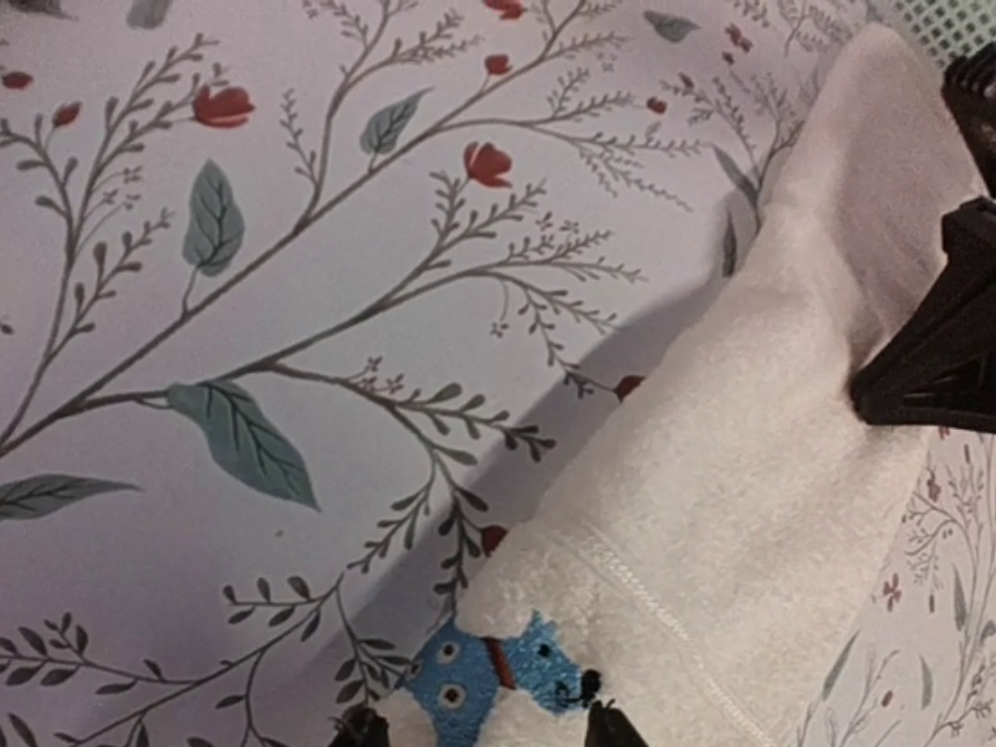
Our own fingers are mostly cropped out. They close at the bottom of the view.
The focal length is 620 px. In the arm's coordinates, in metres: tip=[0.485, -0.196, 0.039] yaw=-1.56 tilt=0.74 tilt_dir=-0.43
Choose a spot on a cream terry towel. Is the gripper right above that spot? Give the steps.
Cream terry towel: at (695, 567)
Spot straight below the gripper: (449, 707)
Gap right in the picture ≈ 0.066 m
Gap up in the picture ≈ 0.027 m
Picture right, in the arm's axes = (cos(yaw), sin(yaw)) = (cos(-1.56), sin(-1.56)) = (0.011, -1.000)
Picture up, in the arm's axes = (-sin(yaw), cos(yaw)) = (1.000, 0.011)
Move = gap right × picture right + gap up × picture up = 0.066 × (0.011, -1.000) + 0.027 × (1.000, 0.011) = (0.028, -0.066) m
New position = tip + move = (0.485, -0.196) + (0.028, -0.066) = (0.513, -0.262) m
Distance to move = √(0.028² + (-0.066)²) = 0.072 m
Lined up (within 0.02 m)? 0.072 ≥ 0.02, so no
